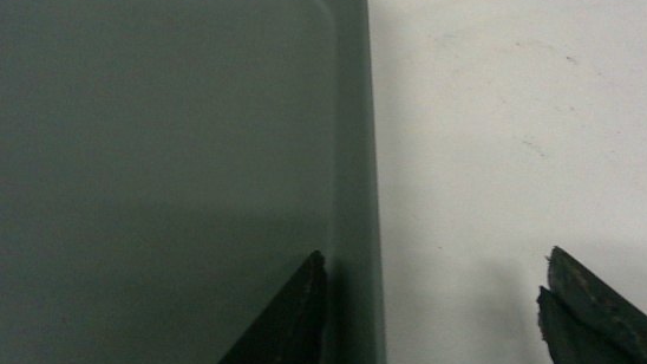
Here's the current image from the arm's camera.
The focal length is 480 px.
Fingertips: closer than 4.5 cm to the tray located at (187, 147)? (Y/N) N
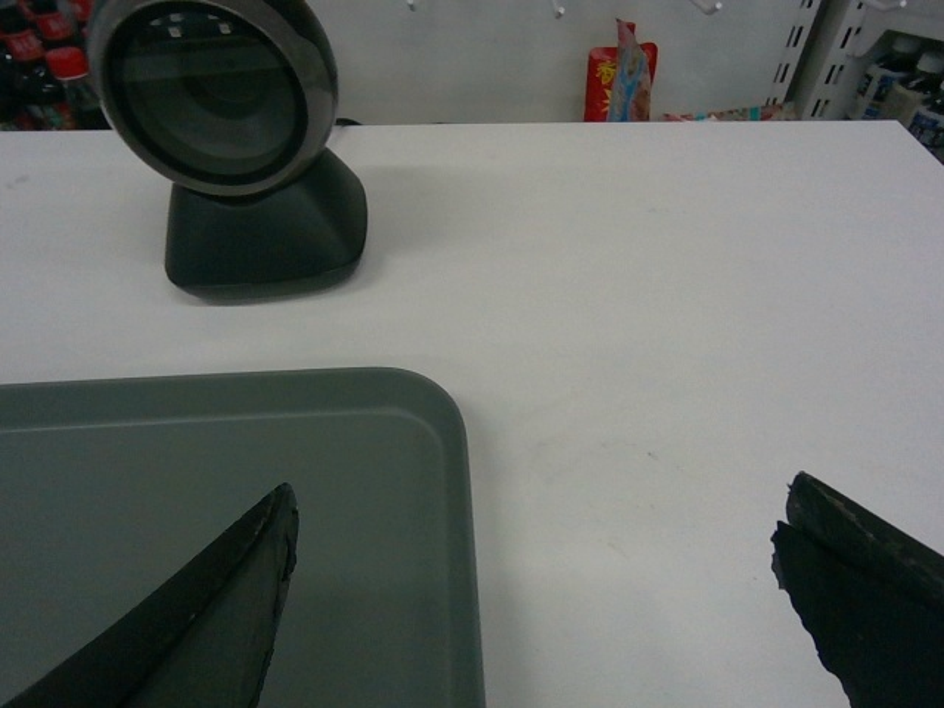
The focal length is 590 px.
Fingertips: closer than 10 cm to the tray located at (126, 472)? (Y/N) N
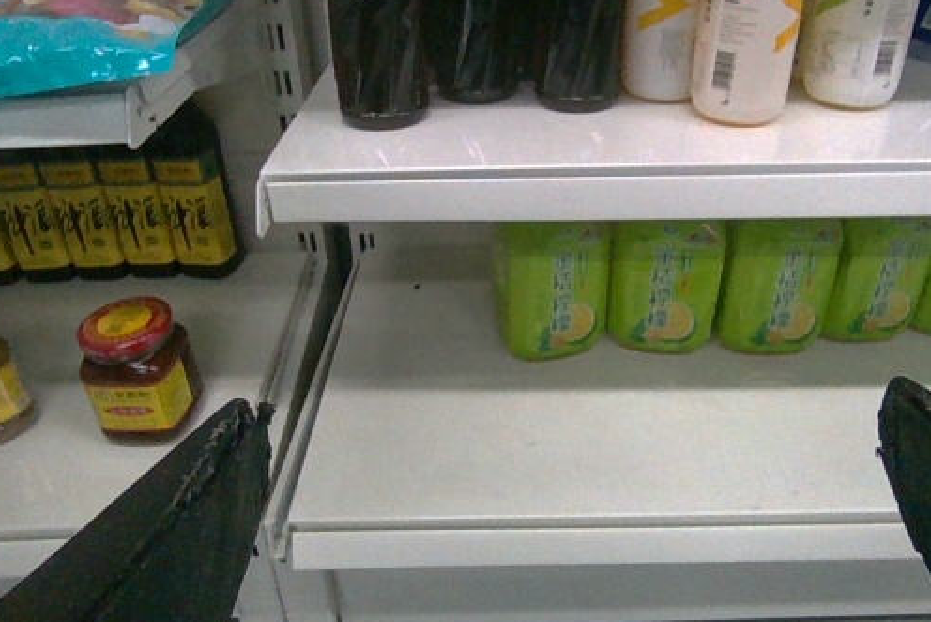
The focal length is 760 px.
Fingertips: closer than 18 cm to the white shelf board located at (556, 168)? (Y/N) N
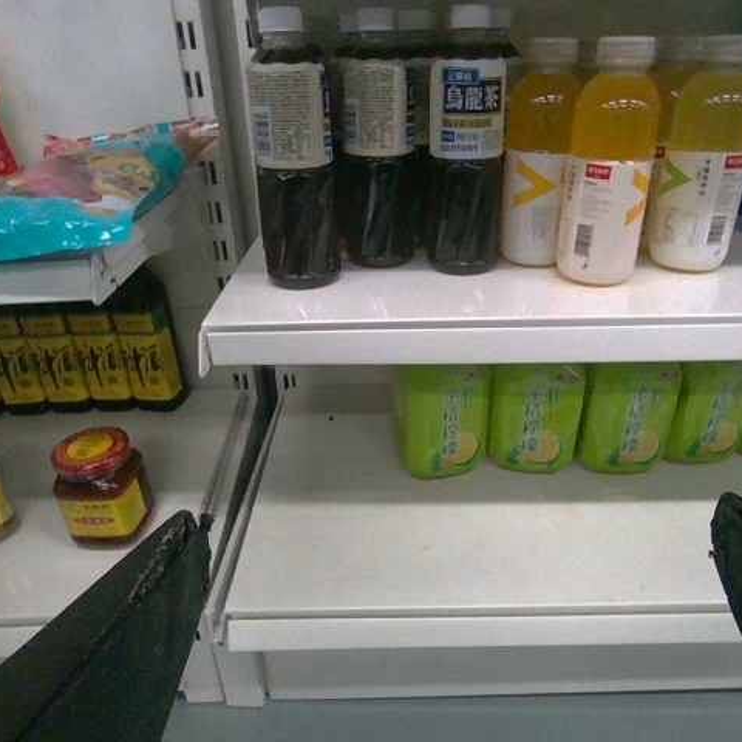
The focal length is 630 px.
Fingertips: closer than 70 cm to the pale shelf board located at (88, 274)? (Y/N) Y
